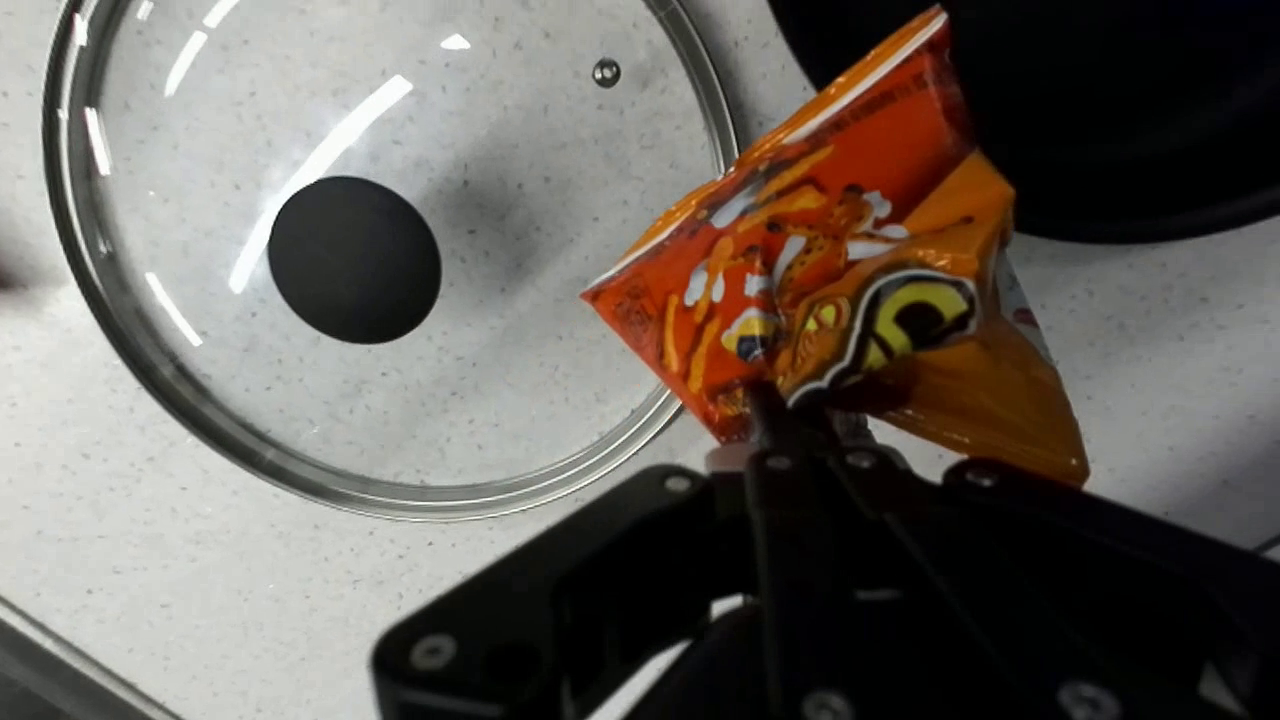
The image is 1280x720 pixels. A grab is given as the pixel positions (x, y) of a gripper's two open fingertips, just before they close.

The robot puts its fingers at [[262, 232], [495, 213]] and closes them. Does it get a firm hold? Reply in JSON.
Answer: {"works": true}

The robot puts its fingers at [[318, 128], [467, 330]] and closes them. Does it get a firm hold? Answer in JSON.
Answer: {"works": true}

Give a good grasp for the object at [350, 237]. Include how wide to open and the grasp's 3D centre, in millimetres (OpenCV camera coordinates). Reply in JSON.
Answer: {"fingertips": [[307, 151], [451, 327]], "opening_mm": 80, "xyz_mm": [-99, -40, 273]}

